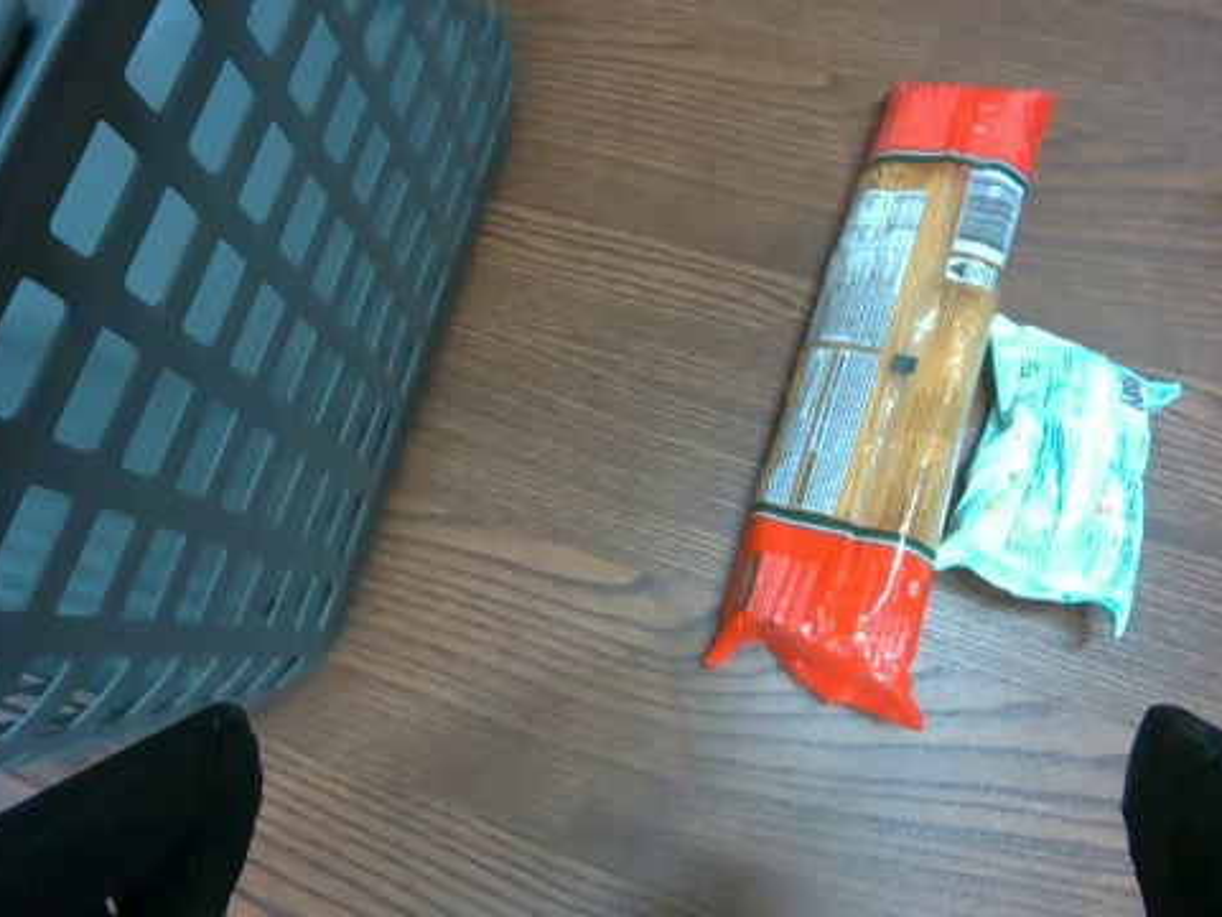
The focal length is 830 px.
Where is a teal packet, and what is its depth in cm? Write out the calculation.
Position in the image: (1045, 533)
Endpoints: (974, 456), (1142, 496)
Size in the image = sqrt((1142 - 974)^2 + (496 - 456)^2) = 173 px
Actual size ≈ 6.7 cm
Depth = focal length * actual size / size in the image = 830 * 6.7 / 173 = 32.1 cm
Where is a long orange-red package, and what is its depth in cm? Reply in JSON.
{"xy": [836, 561], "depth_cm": 32.9}
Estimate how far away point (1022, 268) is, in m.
0.400
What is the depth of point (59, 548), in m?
0.177
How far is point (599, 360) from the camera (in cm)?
39.9
